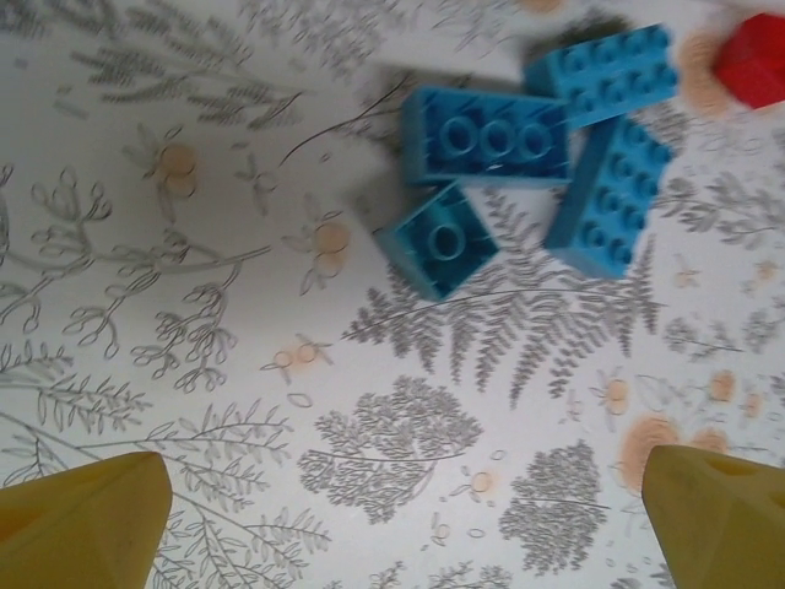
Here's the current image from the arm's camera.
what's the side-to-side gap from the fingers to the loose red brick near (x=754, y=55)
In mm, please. right by 166
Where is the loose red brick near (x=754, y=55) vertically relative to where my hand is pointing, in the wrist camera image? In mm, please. up by 76
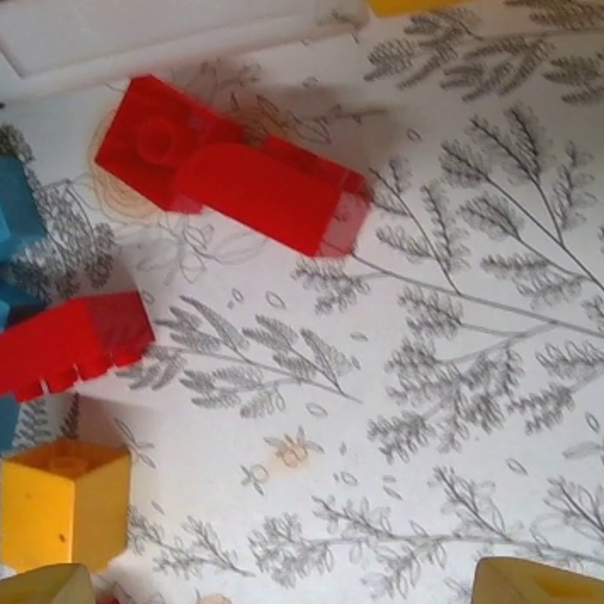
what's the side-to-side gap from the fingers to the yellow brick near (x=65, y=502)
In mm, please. left by 68
